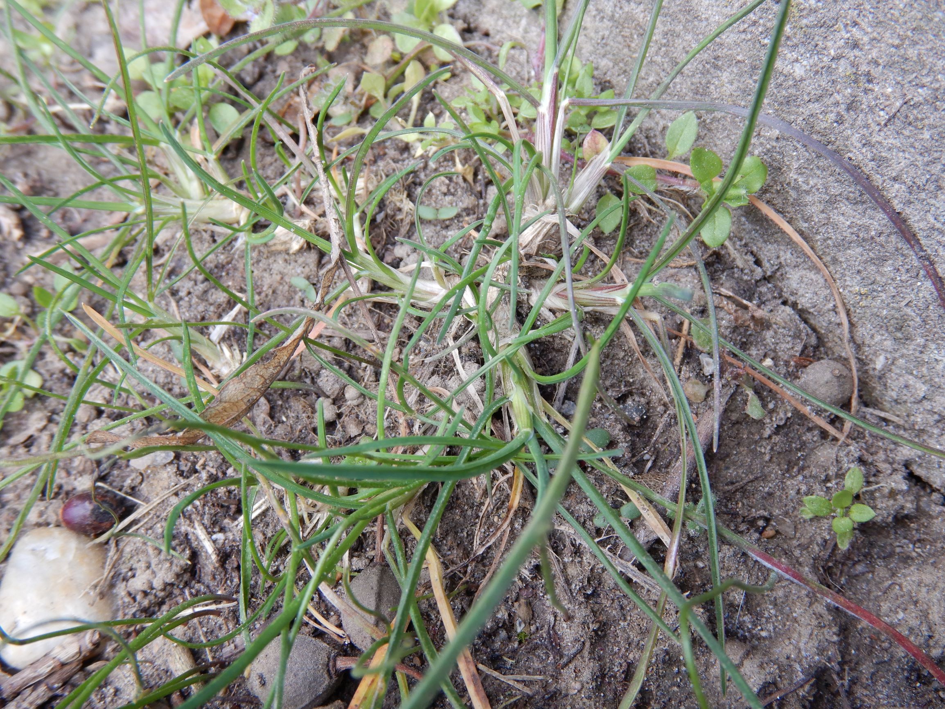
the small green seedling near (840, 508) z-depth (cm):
8.9
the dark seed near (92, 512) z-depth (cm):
9.7
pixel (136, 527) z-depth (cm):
9.8
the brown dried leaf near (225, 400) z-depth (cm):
8.6
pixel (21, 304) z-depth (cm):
11.5
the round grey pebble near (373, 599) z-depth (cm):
8.6
